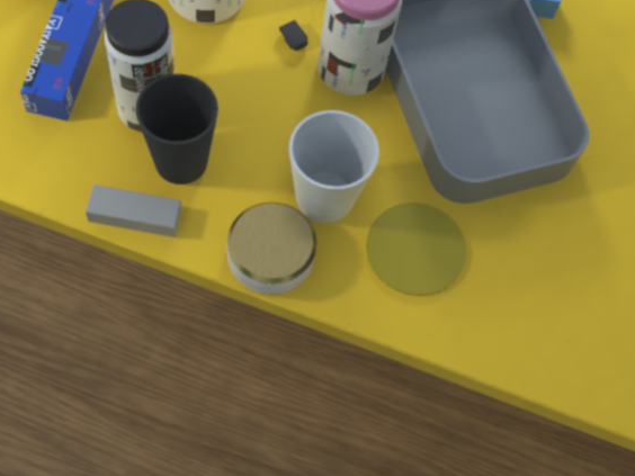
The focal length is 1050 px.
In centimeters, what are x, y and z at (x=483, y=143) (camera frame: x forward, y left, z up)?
(108.6, -17.1, 9.8)

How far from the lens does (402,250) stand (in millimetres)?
1027

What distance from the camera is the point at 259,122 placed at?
107.9 cm

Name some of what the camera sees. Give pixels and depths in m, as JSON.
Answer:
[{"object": "can", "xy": [271, 248], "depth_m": 0.983}, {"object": "block", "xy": [134, 210], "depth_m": 1.000}, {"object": "cup", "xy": [331, 162], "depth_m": 1.042}]

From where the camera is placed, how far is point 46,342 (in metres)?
1.716

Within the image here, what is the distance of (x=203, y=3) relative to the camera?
1086 millimetres

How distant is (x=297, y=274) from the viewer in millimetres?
977

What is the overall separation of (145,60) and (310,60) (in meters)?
0.228

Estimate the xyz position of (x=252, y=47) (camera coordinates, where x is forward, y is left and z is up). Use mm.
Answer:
(1116, 69, 204)

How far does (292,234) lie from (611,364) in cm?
32.6

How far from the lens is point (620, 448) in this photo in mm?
1722

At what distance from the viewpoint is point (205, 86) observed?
97.2 centimetres

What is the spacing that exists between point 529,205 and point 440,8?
0.819 ft

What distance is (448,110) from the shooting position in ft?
3.605

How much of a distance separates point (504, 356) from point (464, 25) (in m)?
0.376
